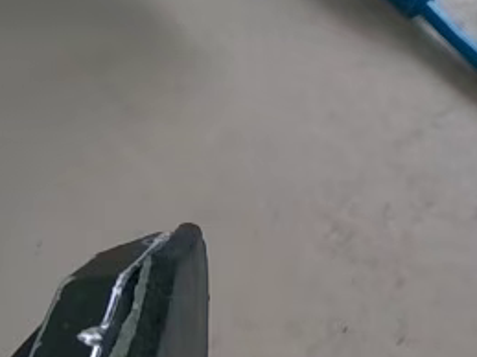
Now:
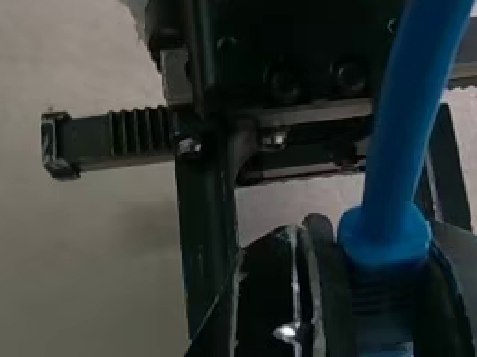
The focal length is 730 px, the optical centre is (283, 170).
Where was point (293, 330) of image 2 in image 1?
on the gripper
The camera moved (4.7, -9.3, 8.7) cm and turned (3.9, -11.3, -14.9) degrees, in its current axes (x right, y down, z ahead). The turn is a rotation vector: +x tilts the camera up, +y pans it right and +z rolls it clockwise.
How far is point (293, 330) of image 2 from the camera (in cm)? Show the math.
Match in image 1: it moves with the camera, so can't triangulate
Estimated depth ≈ 6.8 cm
